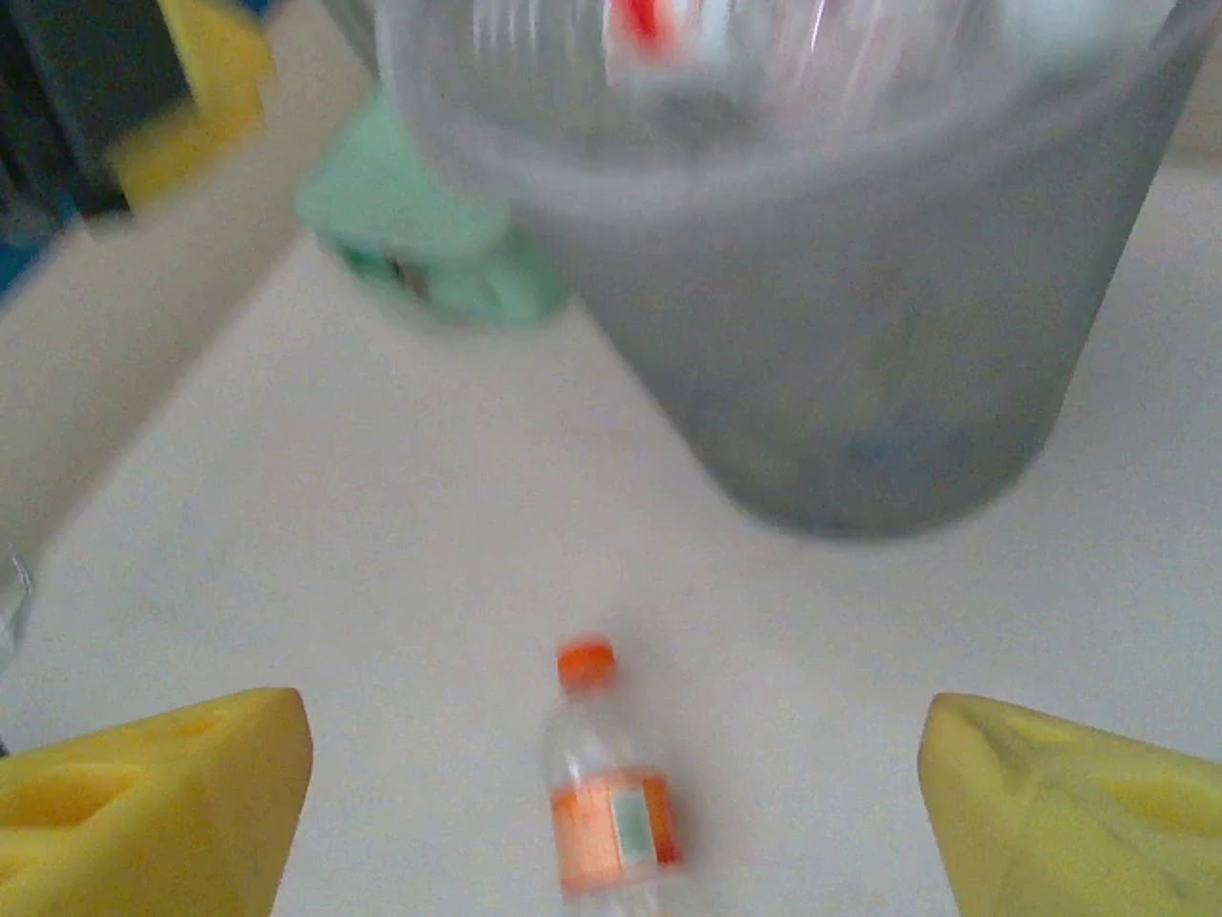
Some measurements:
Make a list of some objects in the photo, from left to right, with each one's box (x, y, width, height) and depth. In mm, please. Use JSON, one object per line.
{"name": "gray trash bin", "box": [380, 0, 842, 537], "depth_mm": 230}
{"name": "clear plastic bottle", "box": [542, 636, 153, 281], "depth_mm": 317}

